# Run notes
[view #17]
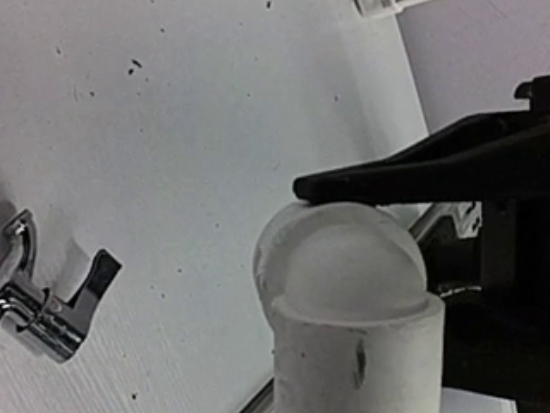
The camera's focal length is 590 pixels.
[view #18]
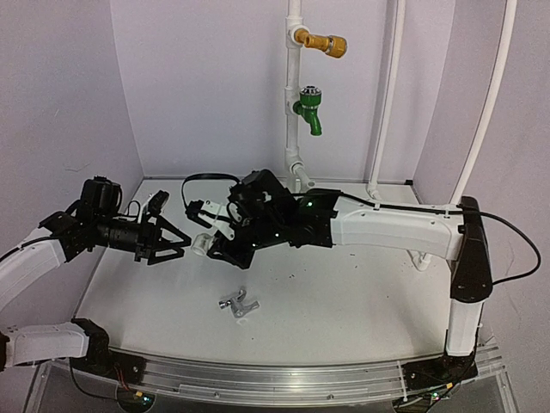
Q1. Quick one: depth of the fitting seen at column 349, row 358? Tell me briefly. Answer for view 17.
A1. Somewhere near 0.098 m.

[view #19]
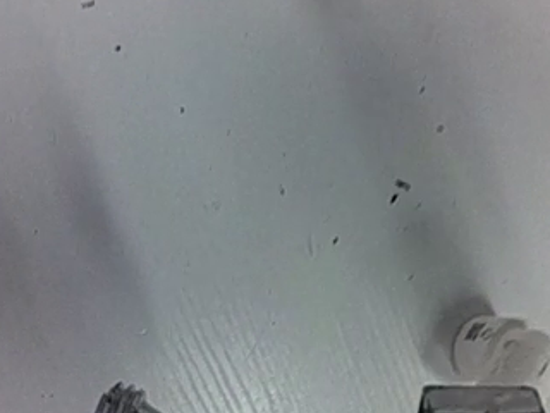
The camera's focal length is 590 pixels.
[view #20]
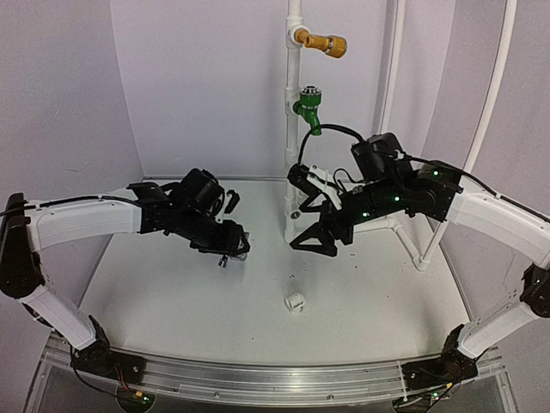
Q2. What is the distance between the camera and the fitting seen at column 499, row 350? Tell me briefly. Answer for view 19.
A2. Somewhere near 0.254 m.

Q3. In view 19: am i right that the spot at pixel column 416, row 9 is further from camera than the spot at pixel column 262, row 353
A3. Yes.

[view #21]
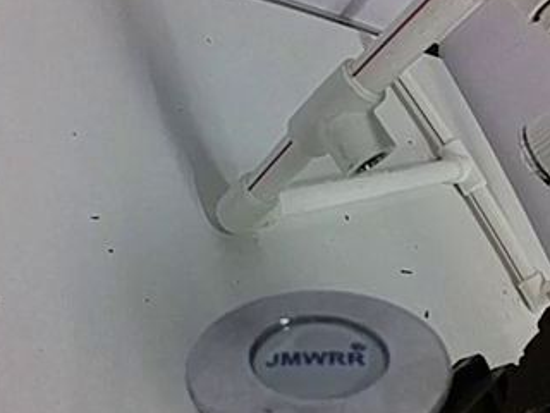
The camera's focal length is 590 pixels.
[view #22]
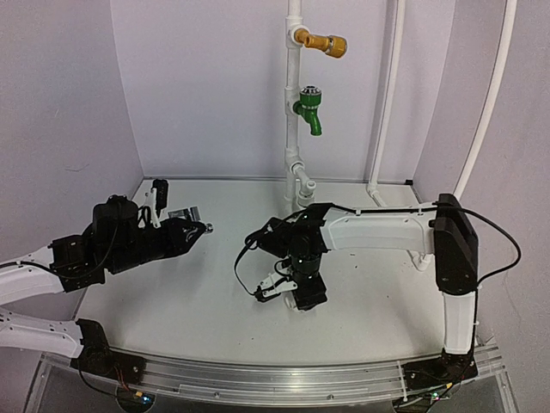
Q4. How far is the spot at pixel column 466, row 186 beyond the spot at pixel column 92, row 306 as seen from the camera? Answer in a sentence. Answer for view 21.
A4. The gap is 0.331 m.

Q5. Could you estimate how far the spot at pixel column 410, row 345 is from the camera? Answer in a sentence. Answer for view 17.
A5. The depth is 0.098 m.

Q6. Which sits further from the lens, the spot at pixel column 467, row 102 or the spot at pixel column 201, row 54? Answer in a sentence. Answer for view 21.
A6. I'd go with the spot at pixel column 467, row 102.

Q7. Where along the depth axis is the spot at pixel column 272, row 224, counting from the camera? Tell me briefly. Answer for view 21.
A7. Depth: 0.488 m.

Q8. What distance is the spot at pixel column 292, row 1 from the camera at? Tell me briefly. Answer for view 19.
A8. 0.283 m or so.

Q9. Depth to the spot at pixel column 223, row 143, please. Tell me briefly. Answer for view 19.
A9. 0.264 m from the camera.

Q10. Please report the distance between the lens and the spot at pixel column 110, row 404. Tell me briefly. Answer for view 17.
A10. 0.326 m, roughly.

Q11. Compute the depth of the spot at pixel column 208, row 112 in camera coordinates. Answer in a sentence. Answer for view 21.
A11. The spot at pixel column 208, row 112 sits about 0.520 m away.

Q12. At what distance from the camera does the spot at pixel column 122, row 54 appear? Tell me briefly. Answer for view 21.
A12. 0.496 m from the camera.

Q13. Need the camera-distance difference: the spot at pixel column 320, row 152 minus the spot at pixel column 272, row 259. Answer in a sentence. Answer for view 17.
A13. The spot at pixel column 320, row 152 is farther by 0.435 m.

